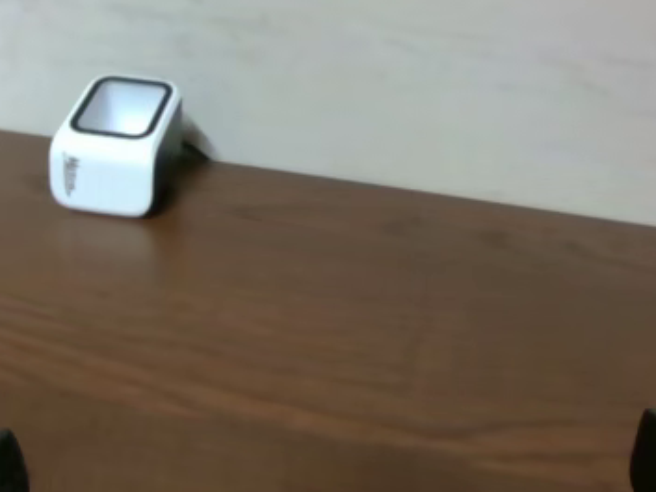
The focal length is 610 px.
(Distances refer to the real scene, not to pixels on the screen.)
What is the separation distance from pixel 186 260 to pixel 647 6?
428mm

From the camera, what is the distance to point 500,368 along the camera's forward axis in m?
0.374

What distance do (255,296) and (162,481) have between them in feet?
0.526

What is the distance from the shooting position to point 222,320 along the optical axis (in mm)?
391

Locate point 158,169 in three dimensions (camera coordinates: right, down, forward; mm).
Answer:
(-139, -62, 494)

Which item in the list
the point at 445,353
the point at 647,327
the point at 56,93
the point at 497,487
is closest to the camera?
the point at 497,487

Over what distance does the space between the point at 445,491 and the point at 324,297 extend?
16.7 centimetres

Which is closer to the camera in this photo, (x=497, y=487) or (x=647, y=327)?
(x=497, y=487)

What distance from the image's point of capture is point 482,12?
51.9 centimetres

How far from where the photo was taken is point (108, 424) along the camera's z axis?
1.004 feet

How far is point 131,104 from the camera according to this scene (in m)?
0.511

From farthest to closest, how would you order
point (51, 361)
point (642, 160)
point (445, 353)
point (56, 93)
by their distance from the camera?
point (56, 93) → point (642, 160) → point (445, 353) → point (51, 361)

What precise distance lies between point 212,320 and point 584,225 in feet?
1.212

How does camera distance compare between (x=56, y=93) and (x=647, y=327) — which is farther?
(x=56, y=93)

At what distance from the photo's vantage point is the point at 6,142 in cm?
60.9

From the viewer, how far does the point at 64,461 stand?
0.284 m

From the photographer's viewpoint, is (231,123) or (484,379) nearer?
(484,379)

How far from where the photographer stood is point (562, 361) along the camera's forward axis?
0.388 m

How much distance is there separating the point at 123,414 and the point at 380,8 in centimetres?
39.7

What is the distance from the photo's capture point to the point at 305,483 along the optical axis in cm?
28.7

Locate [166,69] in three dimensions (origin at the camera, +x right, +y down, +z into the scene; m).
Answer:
(-0.156, -0.170, 0.580)

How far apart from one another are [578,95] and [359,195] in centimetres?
21.4

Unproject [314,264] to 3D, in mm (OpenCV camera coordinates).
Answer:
(-10, 14, 460)
